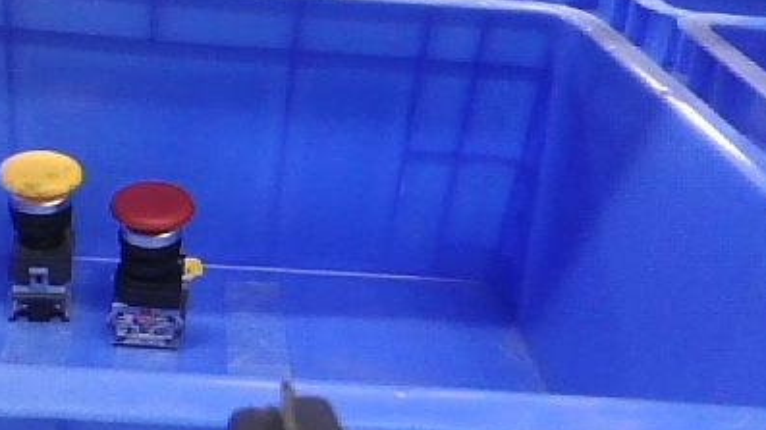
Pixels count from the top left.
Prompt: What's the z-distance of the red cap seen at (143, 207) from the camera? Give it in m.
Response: About 0.431 m.

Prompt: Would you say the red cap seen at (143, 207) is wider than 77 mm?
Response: No.

